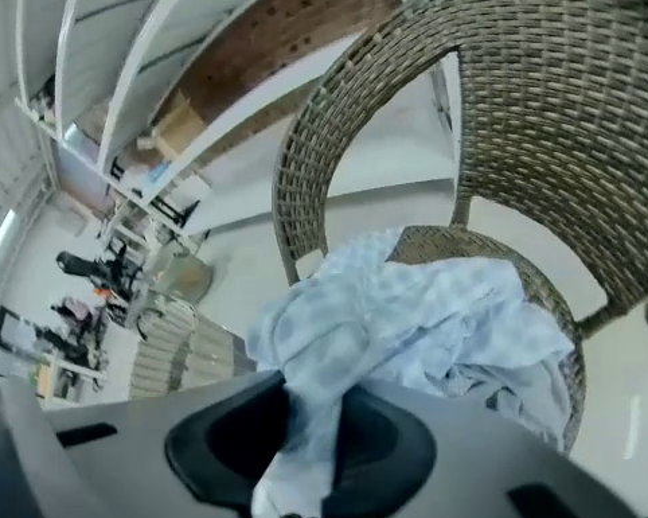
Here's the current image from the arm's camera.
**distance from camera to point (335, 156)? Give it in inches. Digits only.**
10.4

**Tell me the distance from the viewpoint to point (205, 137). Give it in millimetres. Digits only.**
702

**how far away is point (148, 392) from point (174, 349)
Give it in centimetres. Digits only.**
18.1

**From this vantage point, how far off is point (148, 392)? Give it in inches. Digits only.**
18.1

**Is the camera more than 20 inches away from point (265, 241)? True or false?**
True.

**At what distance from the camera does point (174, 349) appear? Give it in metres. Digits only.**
0.574

